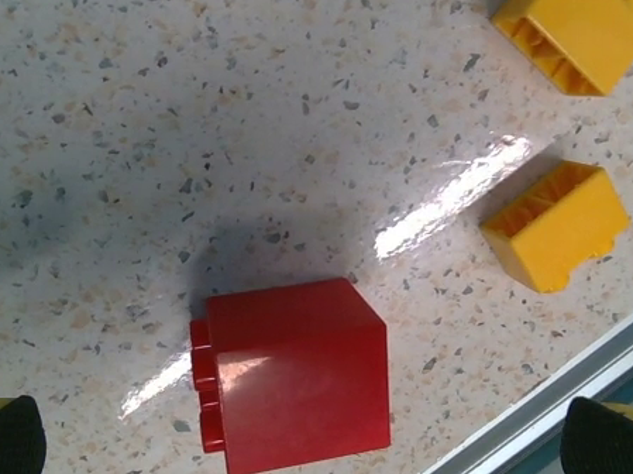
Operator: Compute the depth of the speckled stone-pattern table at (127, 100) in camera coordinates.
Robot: Maybe 5.0 in.
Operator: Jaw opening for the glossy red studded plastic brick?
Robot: 1.8 in
